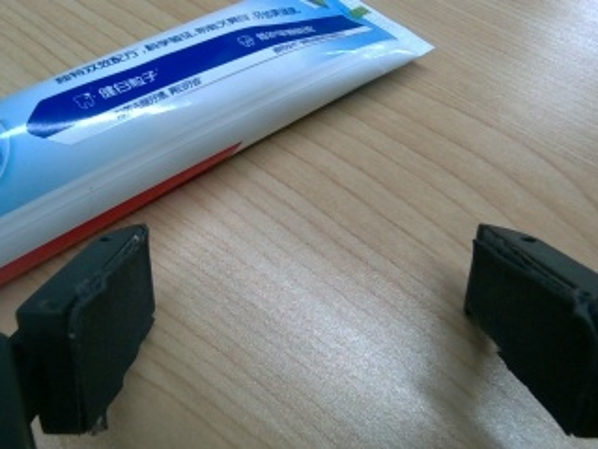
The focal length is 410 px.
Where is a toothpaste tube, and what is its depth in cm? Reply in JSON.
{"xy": [2, 184], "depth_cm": 8.9}
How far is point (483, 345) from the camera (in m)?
0.099
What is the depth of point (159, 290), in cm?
10.7
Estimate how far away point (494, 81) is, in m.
0.141
